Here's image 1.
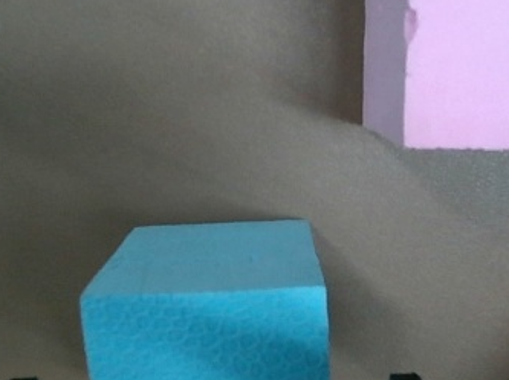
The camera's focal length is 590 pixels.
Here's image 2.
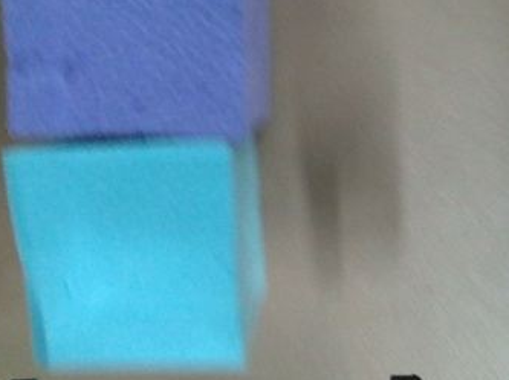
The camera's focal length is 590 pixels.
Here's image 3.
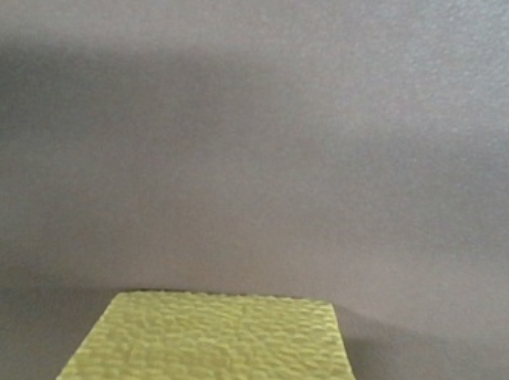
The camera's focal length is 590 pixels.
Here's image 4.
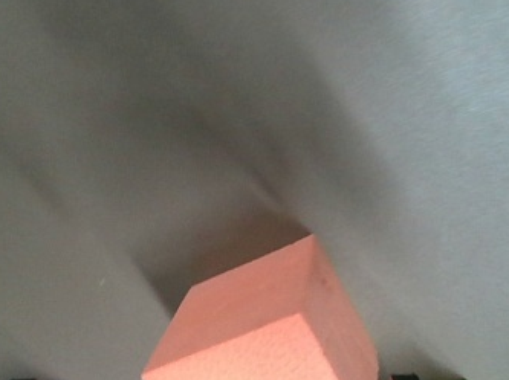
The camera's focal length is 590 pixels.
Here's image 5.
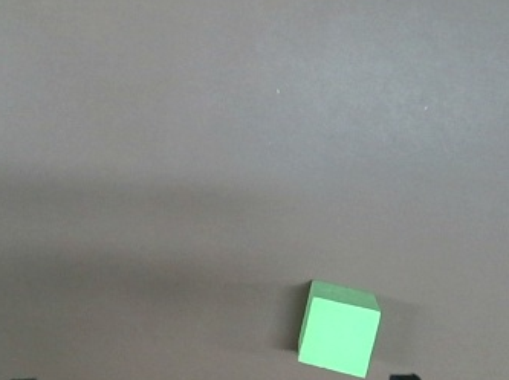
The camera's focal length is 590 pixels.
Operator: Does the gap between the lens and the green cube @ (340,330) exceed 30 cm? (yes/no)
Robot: yes
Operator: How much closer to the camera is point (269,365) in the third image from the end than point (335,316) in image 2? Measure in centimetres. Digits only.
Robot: 9.3
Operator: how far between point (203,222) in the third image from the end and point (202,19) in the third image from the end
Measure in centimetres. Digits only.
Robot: 5.2
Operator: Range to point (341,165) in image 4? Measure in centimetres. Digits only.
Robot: 22.3
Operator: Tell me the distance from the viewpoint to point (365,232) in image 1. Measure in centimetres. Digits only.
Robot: 19.8
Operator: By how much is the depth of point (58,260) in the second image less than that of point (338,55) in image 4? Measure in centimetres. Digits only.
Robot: 5.3
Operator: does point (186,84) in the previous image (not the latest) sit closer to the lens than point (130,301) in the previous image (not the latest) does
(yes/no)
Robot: yes
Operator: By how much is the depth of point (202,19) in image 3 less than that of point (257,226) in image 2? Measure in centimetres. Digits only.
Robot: 6.4
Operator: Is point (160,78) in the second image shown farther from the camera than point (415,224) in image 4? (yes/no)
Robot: no
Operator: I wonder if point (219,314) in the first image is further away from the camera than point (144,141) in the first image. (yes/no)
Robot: no
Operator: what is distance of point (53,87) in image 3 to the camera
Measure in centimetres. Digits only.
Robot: 15.0
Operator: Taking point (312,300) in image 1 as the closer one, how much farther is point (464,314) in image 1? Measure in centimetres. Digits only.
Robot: 6.7
